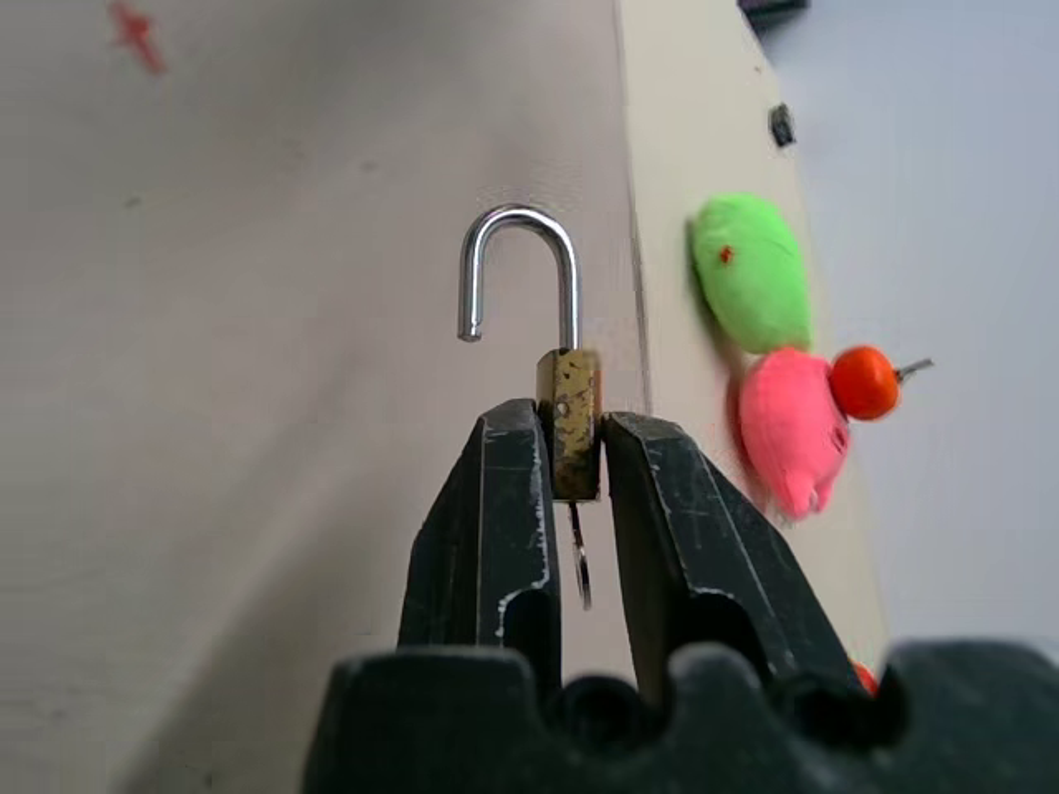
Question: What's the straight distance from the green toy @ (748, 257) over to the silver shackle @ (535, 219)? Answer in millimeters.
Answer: Straight line: 261mm.

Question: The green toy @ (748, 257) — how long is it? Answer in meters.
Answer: About 0.093m.

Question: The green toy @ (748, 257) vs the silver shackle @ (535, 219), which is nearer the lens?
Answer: The silver shackle.

